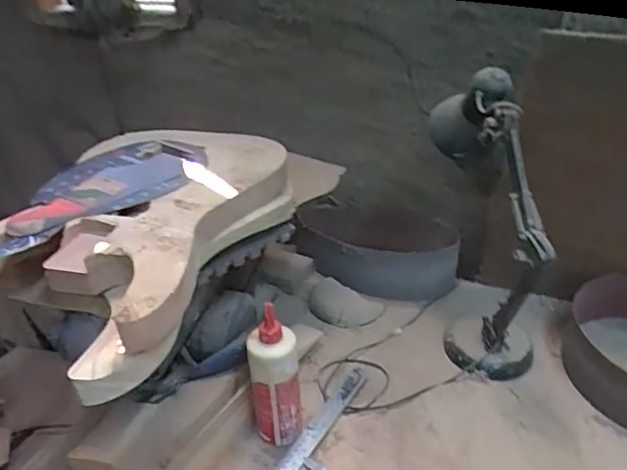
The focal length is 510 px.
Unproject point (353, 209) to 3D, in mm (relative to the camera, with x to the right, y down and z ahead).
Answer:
(91, -59, 1174)

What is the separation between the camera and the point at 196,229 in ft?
1.984

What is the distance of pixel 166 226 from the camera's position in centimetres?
57.0

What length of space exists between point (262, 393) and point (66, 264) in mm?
304

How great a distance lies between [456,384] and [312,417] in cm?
23.9

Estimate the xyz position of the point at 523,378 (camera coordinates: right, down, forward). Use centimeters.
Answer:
(34.0, 23.3, 82.8)

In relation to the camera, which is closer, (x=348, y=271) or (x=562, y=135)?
(x=562, y=135)

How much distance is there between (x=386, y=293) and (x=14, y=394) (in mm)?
927

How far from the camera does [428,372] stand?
0.841 meters

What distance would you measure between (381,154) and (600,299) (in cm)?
48.4

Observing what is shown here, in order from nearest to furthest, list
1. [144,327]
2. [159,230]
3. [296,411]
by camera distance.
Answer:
[144,327] < [159,230] < [296,411]

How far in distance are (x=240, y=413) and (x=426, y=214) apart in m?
0.643

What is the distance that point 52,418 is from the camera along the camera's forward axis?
3.867 ft

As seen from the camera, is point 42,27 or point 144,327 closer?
point 144,327

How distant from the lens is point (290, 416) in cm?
71.5

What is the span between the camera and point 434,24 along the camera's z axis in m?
0.929

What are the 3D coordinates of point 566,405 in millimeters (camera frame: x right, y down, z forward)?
(383, 260, 776)

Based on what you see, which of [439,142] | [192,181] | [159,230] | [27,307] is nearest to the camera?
[159,230]

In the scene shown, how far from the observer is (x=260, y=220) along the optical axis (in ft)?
2.236

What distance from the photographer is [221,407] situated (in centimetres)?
69.1

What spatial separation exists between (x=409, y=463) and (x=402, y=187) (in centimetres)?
58.2

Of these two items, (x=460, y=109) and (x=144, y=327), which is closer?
(x=144, y=327)

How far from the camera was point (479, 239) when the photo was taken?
1.063 m
